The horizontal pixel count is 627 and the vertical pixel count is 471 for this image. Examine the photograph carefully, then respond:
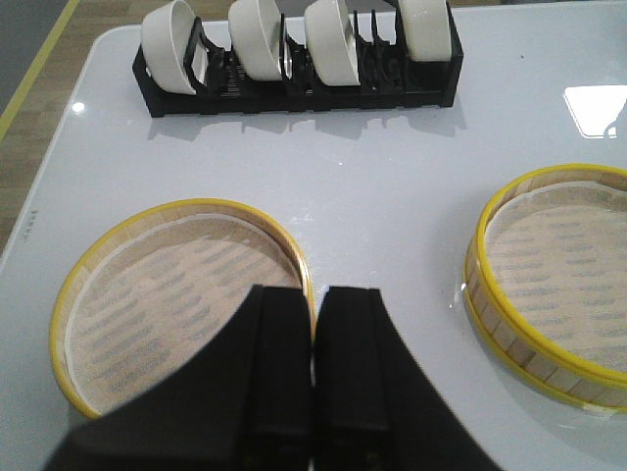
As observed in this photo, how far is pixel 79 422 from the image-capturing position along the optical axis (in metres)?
0.419

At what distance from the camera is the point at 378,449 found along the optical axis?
73mm

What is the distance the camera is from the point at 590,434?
0.389 meters

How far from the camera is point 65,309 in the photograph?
42.1 centimetres

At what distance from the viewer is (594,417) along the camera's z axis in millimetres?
396

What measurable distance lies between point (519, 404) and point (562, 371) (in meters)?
0.054

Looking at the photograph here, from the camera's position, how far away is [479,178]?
0.558m

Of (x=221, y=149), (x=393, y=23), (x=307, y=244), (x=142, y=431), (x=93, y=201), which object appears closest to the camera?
(x=142, y=431)

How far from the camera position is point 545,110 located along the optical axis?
0.619 metres

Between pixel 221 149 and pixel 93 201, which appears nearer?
pixel 93 201

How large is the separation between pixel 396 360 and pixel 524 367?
14.45 inches

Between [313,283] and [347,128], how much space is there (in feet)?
0.749

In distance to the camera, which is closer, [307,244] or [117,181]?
[307,244]

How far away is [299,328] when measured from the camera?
0.321 ft

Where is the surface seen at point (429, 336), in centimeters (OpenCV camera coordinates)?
(10.7, 11.3, 44.6)

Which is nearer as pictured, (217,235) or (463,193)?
(217,235)

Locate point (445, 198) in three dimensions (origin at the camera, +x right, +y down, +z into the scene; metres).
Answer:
(0.148, -0.017, 0.543)

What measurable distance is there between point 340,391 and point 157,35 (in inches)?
23.27

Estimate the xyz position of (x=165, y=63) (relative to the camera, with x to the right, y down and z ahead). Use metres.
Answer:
(-0.183, -0.184, 0.592)

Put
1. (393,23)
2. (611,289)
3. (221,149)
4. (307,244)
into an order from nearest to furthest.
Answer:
(611,289), (307,244), (221,149), (393,23)

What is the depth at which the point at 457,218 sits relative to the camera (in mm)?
525

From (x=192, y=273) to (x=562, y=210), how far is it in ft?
1.223

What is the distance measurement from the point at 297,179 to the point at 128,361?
26.9cm
